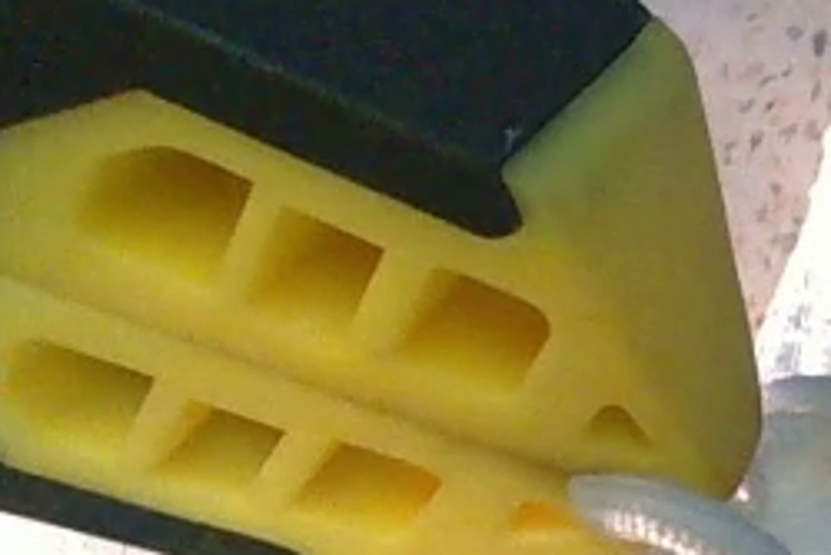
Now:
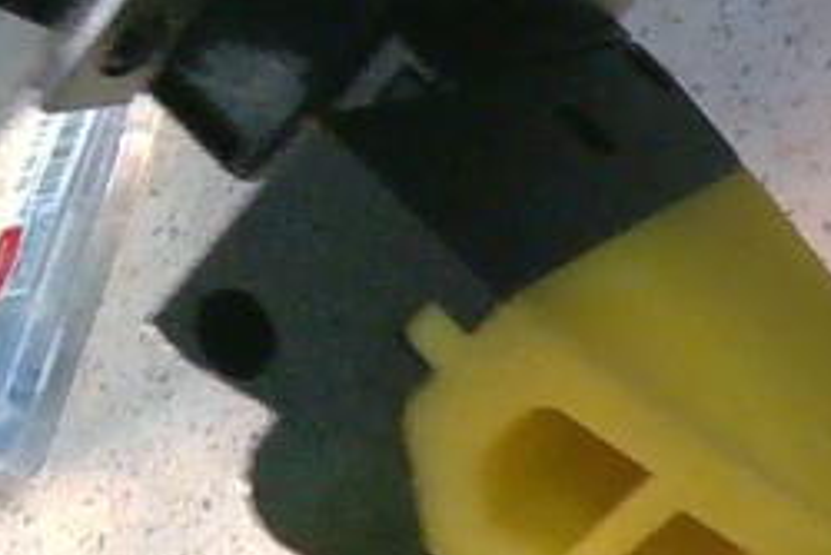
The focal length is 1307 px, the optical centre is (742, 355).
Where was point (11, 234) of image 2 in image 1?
out of view
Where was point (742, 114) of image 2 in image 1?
out of view
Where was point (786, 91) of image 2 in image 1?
out of view
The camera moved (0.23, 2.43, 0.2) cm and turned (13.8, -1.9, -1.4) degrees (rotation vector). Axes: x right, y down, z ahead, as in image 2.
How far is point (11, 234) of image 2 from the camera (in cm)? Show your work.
Match in image 1: out of view, so can't triangulate
Depth by eye ≈ 37.8 cm
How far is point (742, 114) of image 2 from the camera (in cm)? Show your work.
Match in image 1: out of view, so can't triangulate
Depth by eye ≈ 27.5 cm
